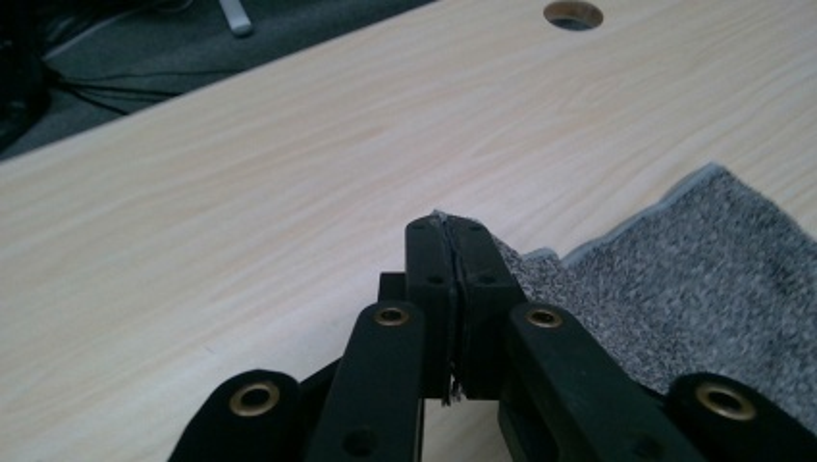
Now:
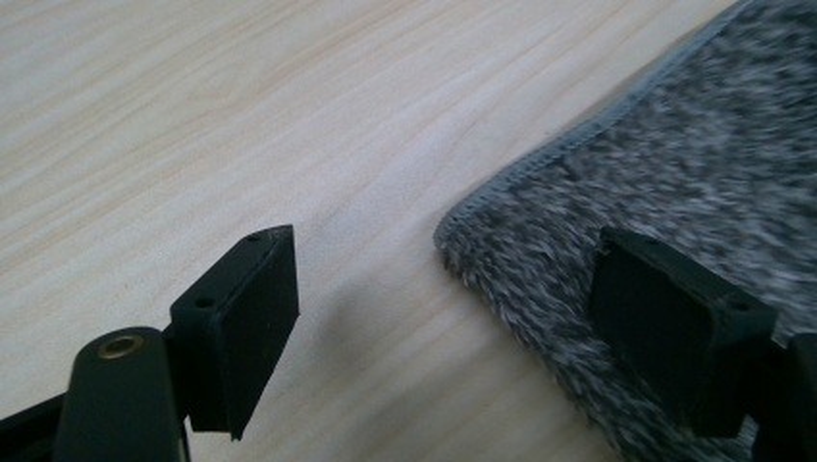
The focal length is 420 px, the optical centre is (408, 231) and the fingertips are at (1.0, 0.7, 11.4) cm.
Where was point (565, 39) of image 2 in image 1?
[573, 196]
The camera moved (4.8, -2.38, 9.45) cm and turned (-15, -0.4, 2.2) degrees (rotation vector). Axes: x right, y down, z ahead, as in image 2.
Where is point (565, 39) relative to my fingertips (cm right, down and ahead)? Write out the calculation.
Match in image 1: (573, 196)
Lens distortion: small
With the camera's turn undone = (573, 196) rotated by (15, 0.4, -2.2) degrees = (583, 73)
Shift in y = 73 - 39 = 34 px
Pixels from centre = 73 - 231 = -158 px
Depth = (focal length × move down - pixels from centre × move ahead) / shift = (420 × (-2.38) - (-158) × 9.45) / 34 = (-999.6 - (-1493.1)) / 34 = 493.5 / 34 = 14.5 cm
Right of the camera = (x - centre x) × depth / focal length = (565 - 408) × 14.5 / 420 = 5.4 cm
Down from the camera = (y - centre y) × depth / focal length = (39 - 231) × 14.5 / 420 = -6.6 cm
Offset = (right, down, depth) - fingertips = (5.4, -6.6, 14.5) - (1.0, 0.7, 11.4) = (4.4, -7.3, 3.1) cm
Between the fingers? no
